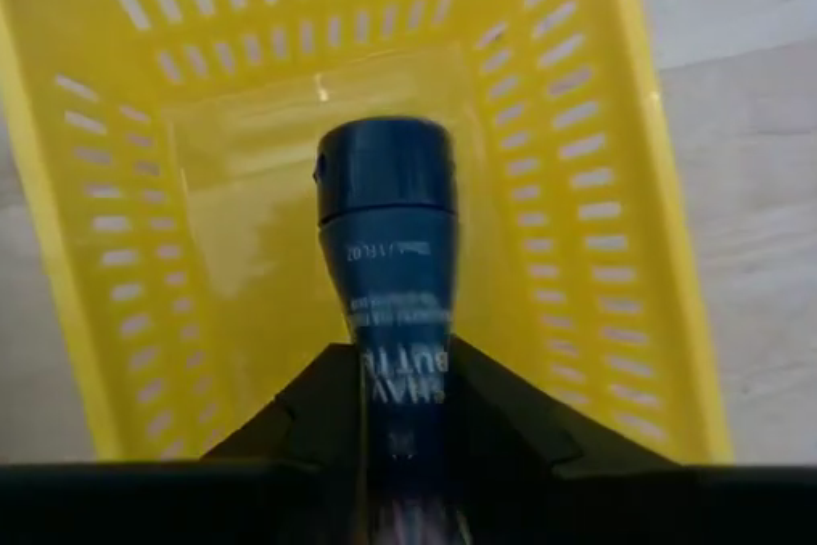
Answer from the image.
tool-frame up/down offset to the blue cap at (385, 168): 4.0 centimeters up
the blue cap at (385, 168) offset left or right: 0.4 centimeters left
